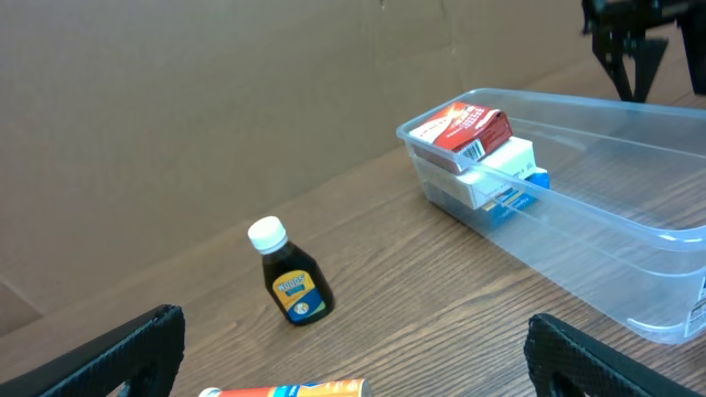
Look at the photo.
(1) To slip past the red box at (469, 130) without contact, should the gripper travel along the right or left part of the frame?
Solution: Left.
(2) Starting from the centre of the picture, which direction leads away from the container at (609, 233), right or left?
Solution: Left.
